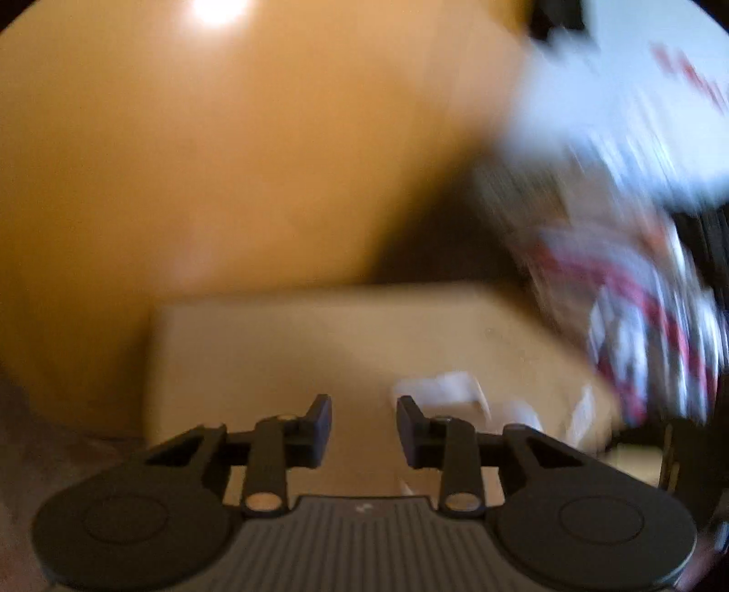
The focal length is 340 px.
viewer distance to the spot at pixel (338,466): 0.31m
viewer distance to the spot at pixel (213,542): 0.05m
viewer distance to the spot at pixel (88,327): 0.34m
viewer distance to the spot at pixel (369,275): 0.94m
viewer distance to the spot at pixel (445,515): 0.06m
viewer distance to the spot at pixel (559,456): 0.08m
